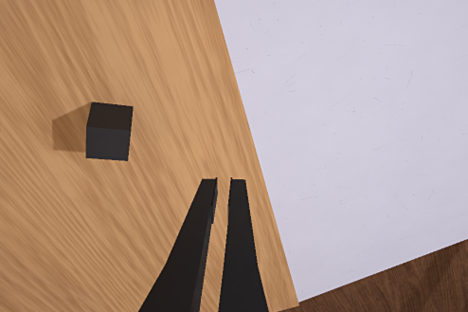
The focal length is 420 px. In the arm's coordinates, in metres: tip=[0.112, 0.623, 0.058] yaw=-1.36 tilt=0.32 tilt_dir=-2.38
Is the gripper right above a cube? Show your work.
Cube: pixel (108, 132)
Spot straight below the gripper: (200, 29)
Offset right in the picture ≈ -0.064 m
Offset up in the picture ≈ -0.056 m
Picture right, in the arm's axes = (cos(yaw), sin(yaw)) = (cos(-1.36), sin(-1.36)) = (0.209, -0.978)
Picture up, in the arm's axes = (-sin(yaw), cos(yaw)) = (0.978, 0.209)
Move = offset right × picture right + offset up × picture up = -0.064 × (0.209, -0.978) + (-0.056) × (0.978, 0.209) = (-0.068, 0.051) m
Target = tip + move = (0.112, 0.623) + (-0.068, 0.051) = (0.044, 0.674) m
Distance to move = √((-0.068)² + 0.051²) = 0.085 m
Lined up (within 0.02 m)? 0.085 ≥ 0.02, so no
